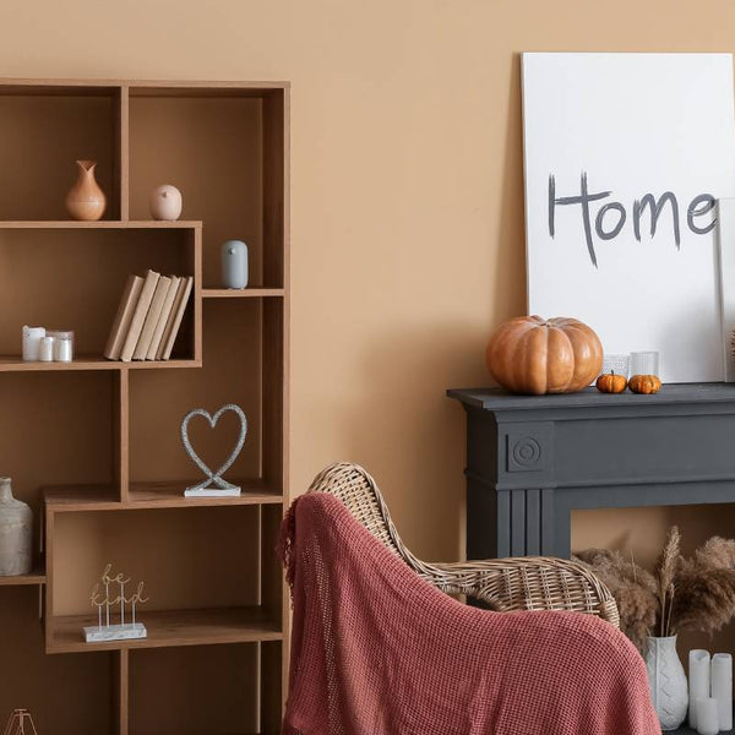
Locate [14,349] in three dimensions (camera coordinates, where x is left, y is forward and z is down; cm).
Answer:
(92, 342, -5)

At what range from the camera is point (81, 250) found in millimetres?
3439

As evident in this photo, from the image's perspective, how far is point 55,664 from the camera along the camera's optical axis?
11.6 ft

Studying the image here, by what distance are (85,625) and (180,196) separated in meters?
1.13

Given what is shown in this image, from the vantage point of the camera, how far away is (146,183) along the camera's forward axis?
11.4 ft

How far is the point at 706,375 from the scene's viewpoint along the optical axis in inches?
146

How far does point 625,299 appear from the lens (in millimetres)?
3682

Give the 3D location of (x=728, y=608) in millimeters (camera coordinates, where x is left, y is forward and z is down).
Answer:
(-960, 3494, 641)

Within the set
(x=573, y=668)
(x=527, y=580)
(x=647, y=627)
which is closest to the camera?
(x=573, y=668)

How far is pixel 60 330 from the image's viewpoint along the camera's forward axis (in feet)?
11.3

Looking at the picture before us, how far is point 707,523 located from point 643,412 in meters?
0.63

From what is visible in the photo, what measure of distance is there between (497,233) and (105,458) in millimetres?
1237

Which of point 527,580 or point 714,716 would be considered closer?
point 527,580

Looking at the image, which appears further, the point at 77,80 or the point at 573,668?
the point at 77,80

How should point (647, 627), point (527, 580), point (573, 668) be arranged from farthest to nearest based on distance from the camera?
point (647, 627) > point (527, 580) > point (573, 668)

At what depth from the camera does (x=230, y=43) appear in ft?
11.4

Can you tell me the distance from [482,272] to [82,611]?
4.68 feet

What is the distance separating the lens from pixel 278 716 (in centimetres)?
344

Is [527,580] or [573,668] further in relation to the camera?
[527,580]

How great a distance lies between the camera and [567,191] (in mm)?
3631

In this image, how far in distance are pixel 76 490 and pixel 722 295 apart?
1870 mm

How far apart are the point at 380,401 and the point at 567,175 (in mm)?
811

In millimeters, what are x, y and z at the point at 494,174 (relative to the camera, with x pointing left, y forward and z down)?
(-352, 3643, -535)
